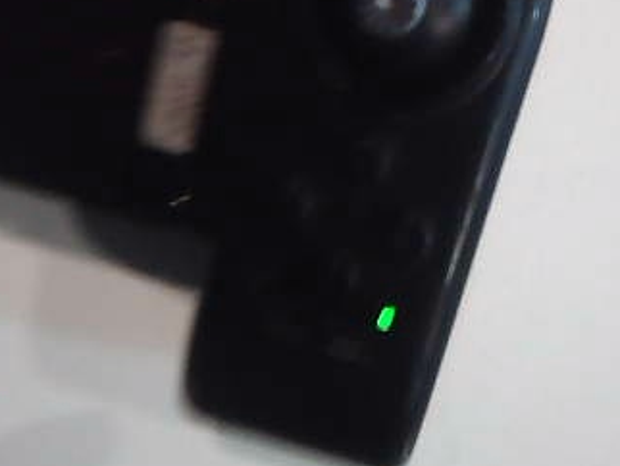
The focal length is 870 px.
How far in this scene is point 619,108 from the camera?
0.157 m

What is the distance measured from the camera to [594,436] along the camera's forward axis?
0.173 metres

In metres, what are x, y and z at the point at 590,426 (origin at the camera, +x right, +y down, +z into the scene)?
(0.056, 0.039, 0.173)

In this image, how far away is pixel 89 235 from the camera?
18.1 cm

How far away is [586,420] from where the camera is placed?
0.567 feet

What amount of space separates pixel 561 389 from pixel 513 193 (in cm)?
4.1

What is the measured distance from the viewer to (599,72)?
155mm

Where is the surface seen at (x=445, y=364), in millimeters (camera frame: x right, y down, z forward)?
(27, 26, 175)

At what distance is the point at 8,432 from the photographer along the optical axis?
198mm

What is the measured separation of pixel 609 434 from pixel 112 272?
10.6 cm

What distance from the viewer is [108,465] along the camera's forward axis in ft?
0.641

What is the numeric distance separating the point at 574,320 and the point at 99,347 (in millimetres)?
98

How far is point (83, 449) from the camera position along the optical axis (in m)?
0.196

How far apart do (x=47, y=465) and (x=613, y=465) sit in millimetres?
121

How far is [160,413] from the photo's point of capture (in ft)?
0.622

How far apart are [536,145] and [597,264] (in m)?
0.026

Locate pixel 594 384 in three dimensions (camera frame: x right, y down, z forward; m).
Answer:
(0.056, 0.030, 0.171)
